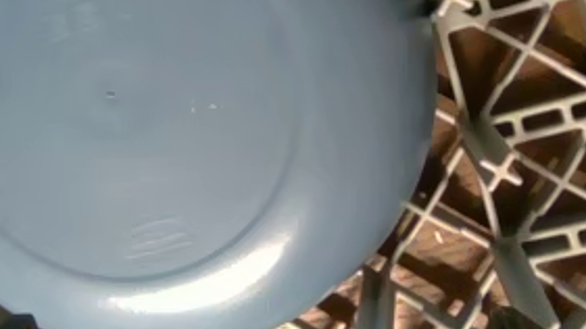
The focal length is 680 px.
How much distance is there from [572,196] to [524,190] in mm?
18

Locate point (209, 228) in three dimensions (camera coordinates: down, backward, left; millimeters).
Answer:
(19, -207, 26)

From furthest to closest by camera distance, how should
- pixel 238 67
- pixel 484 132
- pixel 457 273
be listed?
pixel 457 273 > pixel 484 132 > pixel 238 67

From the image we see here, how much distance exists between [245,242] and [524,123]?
0.131 m

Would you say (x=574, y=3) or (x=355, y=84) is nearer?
(x=355, y=84)

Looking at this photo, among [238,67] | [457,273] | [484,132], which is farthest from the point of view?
[457,273]

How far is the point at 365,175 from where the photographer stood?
209 mm

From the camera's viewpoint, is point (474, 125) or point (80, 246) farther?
point (474, 125)

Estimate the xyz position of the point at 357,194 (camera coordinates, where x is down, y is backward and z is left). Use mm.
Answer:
(9, -209, -19)

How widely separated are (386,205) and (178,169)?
0.068m

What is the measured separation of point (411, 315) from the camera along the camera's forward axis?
0.298 meters

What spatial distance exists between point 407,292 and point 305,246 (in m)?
0.097

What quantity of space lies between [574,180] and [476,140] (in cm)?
5.8

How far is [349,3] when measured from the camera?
0.196 metres

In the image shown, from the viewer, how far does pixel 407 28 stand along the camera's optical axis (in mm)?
211

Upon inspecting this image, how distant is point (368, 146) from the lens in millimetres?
206

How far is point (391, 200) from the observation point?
221 mm

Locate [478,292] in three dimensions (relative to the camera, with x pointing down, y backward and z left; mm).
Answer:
(52, -284, -75)

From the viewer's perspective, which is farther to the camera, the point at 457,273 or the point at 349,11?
the point at 457,273

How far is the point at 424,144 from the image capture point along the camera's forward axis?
22.9 cm

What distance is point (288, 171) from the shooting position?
7.92 inches

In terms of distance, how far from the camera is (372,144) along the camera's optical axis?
0.206m

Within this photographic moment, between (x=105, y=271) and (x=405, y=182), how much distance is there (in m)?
0.101
